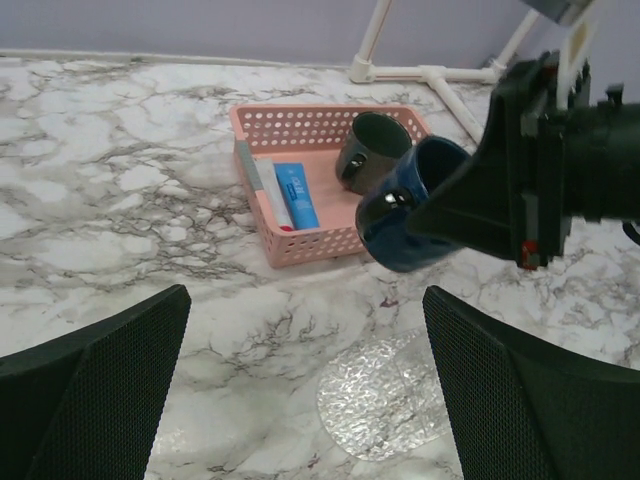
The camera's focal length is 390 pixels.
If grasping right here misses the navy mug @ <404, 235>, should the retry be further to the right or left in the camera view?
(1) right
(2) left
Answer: 1
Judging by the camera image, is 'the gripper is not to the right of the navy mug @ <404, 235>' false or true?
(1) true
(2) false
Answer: 1
